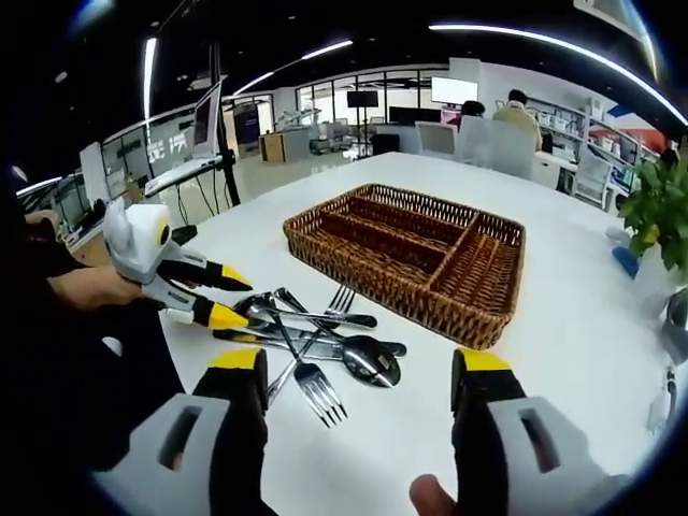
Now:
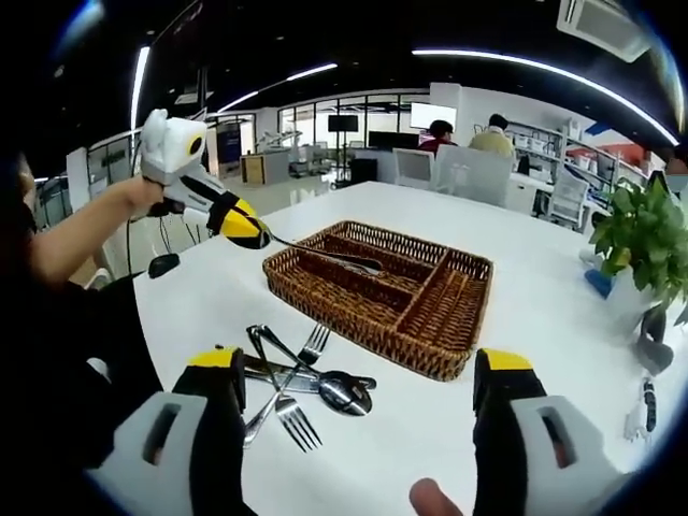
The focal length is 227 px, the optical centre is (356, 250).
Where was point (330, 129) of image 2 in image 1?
[350, 105]
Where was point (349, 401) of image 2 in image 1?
[375, 372]
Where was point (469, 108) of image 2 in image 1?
[490, 83]
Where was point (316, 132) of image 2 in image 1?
[335, 109]
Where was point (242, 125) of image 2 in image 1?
[259, 106]
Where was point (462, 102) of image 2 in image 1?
[483, 78]
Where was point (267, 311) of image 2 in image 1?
[287, 274]
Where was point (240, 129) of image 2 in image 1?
[257, 110]
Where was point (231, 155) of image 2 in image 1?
[250, 135]
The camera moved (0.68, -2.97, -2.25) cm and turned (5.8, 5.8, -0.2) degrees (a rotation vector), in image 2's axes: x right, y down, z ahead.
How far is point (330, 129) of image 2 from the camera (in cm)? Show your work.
Same point in image 1: (350, 105)
Lens distortion: too large to triangulate
Depth ≈ 375.9 cm
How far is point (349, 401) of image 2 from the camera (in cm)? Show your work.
Same point in image 1: (375, 372)
Lens distortion: too large to triangulate
Depth ≈ 20.9 cm
